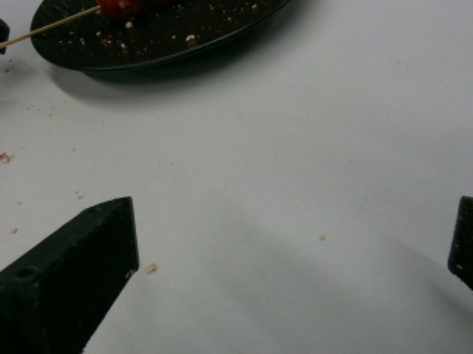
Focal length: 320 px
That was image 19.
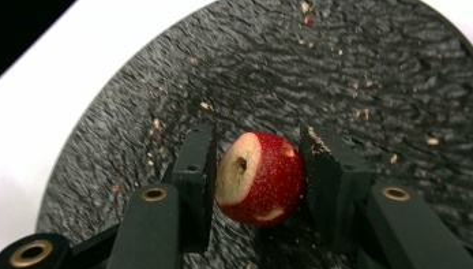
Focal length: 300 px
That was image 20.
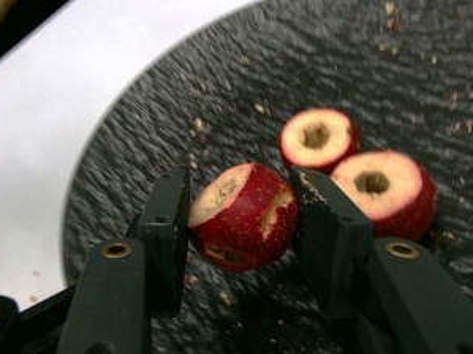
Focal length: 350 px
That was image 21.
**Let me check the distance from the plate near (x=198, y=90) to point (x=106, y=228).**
About 9.0 centimeters

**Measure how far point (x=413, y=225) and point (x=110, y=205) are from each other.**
About 12.6 centimeters

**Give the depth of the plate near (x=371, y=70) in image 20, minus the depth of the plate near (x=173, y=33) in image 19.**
-9.4 centimeters

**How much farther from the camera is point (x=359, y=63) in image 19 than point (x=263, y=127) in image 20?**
3.4 centimeters

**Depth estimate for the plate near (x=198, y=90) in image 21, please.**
About 19.2 centimeters

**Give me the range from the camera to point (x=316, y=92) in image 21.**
About 16.2 centimeters

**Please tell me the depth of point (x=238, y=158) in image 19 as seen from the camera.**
About 15.4 centimeters

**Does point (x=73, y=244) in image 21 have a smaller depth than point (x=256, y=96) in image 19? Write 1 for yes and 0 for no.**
1

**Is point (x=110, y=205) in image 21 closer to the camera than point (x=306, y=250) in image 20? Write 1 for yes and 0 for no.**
0

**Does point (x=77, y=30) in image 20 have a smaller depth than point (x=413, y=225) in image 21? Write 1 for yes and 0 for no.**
0

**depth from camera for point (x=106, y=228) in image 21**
About 15.2 centimeters

